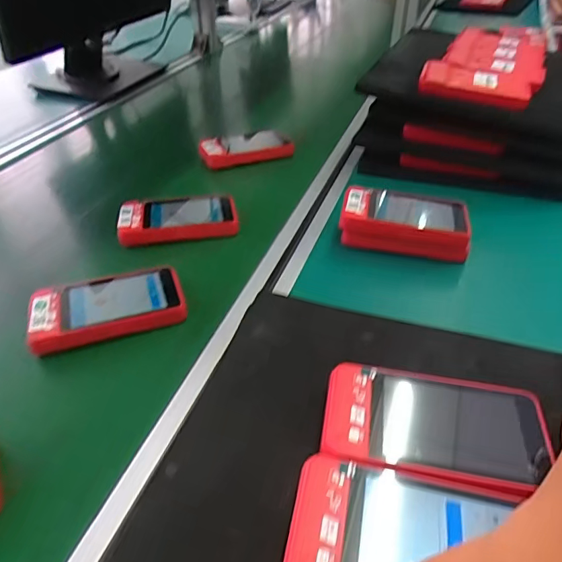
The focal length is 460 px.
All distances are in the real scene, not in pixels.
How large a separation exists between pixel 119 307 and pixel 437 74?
0.43m

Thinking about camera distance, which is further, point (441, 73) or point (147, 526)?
point (441, 73)

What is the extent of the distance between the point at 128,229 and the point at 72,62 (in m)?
0.59

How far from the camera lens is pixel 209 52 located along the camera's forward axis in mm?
1127

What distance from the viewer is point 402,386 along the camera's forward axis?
276 mm

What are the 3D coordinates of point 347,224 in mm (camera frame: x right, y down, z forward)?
(64, -54, 439)

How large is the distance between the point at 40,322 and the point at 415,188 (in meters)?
0.44

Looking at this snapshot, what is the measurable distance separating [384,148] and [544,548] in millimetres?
478

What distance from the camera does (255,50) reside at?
4.428ft

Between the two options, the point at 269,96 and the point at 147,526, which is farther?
the point at 269,96

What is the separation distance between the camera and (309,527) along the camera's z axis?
212mm

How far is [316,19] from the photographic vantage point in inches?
84.96

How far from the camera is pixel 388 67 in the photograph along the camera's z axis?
1.886 ft

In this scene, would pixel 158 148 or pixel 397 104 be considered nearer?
pixel 397 104

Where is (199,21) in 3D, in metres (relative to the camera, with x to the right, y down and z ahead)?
(-0.187, -0.594, 1.053)

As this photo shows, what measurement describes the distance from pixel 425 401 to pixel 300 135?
1487 millimetres

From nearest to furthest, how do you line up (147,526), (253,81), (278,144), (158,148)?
(147,526) → (278,144) → (158,148) → (253,81)

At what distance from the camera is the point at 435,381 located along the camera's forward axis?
0.28 m

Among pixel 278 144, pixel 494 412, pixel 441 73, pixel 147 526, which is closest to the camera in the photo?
pixel 147 526

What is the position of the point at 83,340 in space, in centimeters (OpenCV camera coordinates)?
(-15.2, 4.6, 35.5)

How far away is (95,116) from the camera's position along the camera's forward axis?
85.6cm

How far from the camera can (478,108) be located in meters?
0.52

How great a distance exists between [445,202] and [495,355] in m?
0.20
